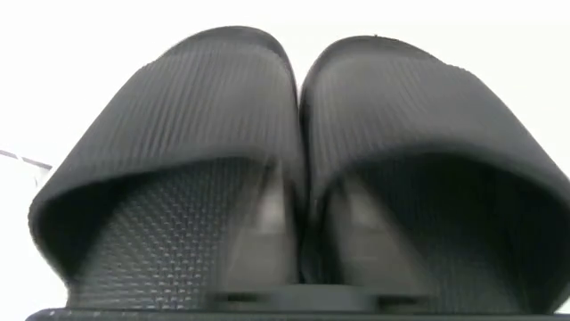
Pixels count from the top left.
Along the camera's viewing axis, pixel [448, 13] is 220 millimeters out.
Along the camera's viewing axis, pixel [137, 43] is 331 millimeters out.
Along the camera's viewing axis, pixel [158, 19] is 294 millimeters out.
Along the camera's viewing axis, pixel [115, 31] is 331 millimeters out.
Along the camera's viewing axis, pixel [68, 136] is 643 millimeters out.
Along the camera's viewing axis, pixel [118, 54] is 359 millimeters out.
